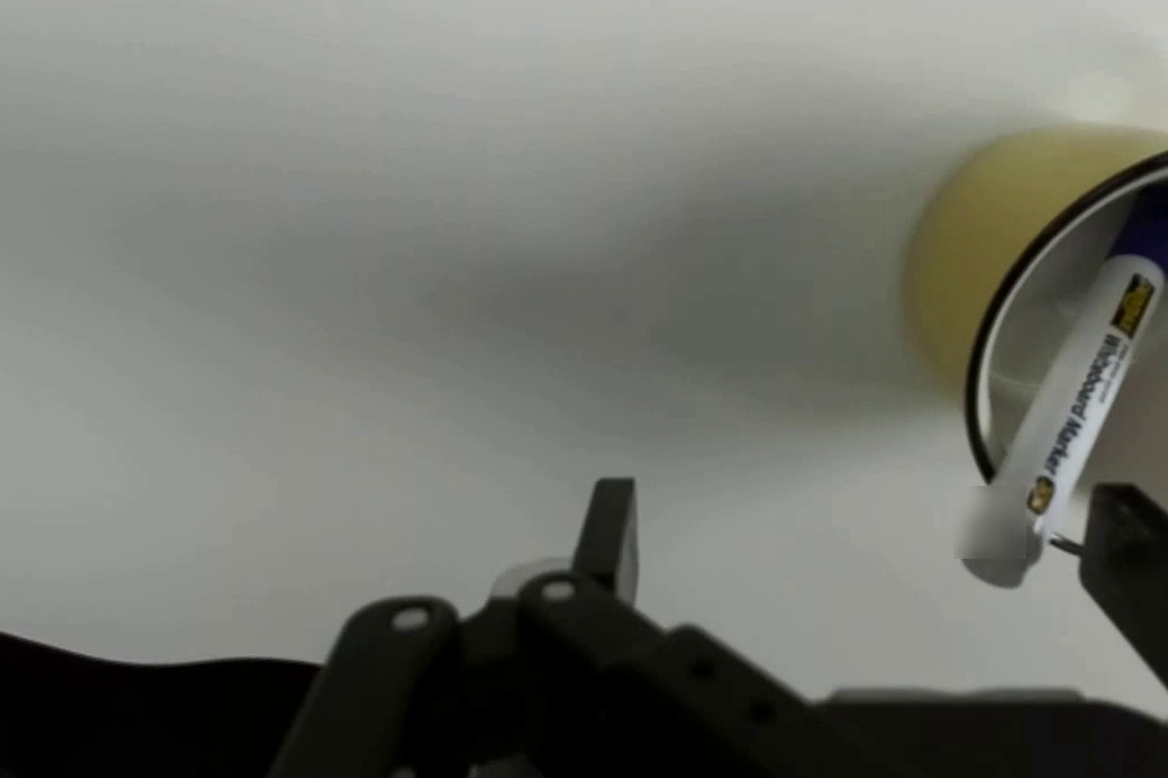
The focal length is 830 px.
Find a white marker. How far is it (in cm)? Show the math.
Location: (1045, 461)
Opposite edges: (1050, 367), (1114, 396)
Span in pixels = sqrt((1114 - 1050)^2 + (396 - 367)^2) = 70 px
Real span ≈ 1.4 cm
Depth = focal length * real span / span in pixels = 830 * 1.4 / 70 = 16.6 cm
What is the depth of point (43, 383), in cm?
26.7
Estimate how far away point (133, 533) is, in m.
0.294
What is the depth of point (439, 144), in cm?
23.7
